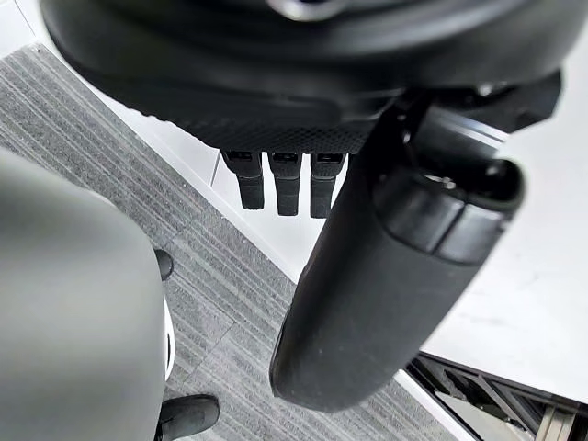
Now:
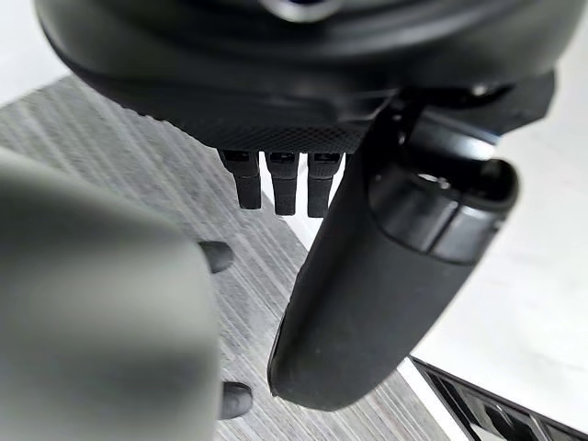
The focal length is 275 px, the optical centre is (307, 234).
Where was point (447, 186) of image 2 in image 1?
on the gripper
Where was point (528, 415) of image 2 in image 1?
[477, 375]
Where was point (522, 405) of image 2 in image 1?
[473, 367]
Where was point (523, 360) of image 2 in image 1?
[455, 322]
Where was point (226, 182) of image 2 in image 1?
[155, 186]
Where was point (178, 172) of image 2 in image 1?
[98, 182]
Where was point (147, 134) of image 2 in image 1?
[55, 145]
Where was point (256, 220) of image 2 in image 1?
[196, 222]
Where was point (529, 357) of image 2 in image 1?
[459, 319]
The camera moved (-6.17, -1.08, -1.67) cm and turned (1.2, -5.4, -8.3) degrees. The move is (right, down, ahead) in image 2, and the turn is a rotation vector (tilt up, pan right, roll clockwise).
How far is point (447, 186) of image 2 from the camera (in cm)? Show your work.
Same point in image 1: it moves with the camera, so can't triangulate
Estimated depth ≈ 4.4 cm
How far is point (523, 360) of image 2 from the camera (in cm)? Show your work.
Same point in image 1: (455, 322)
Lens distortion: small
Without the rotation = (455, 322) rotated by (-1.2, 5.4, 8.3) degrees = (476, 357)
Shift in x = 476 - 523 = -47 px
Pixels from centre = 476 - 307 = 169 px
Depth = (focal length * move right - pixels from centre * move ahead) / shift = (275 * (-6.17) - 169 * (-1.67)) / (-47) = (-1696.75 - (-282.23)) / (-47) = -1414.52 / (-47) = 30.1 cm
